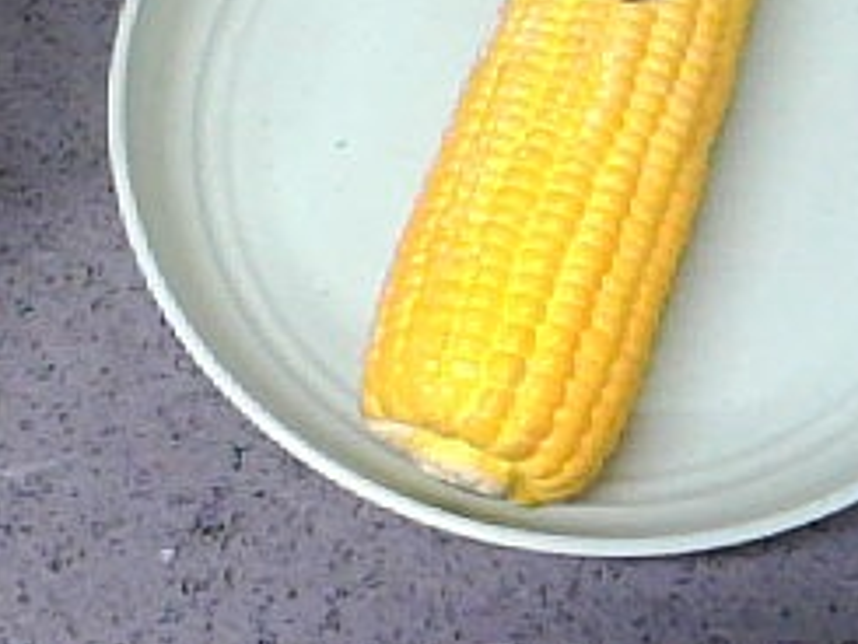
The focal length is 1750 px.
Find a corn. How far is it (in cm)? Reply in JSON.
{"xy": [544, 236], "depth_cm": 31.2}
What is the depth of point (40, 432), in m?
0.36
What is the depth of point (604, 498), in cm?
32.8
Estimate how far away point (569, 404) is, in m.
0.31
